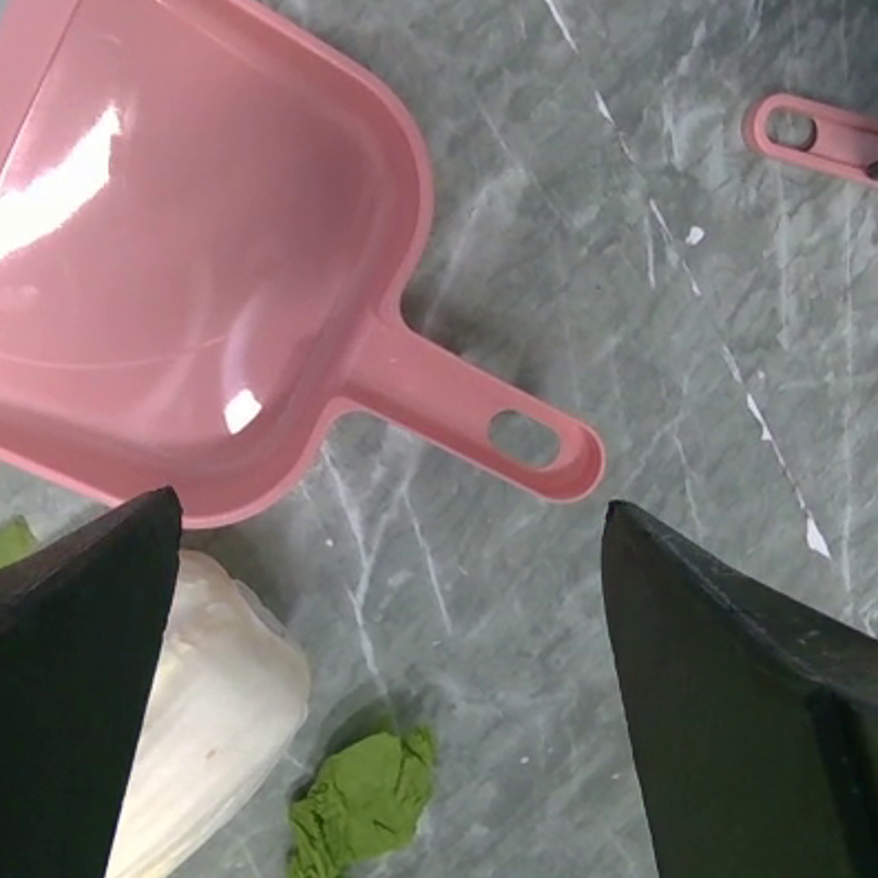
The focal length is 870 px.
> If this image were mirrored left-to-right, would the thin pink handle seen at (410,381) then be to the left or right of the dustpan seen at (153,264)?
left
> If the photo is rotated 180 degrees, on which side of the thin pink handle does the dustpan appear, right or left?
right
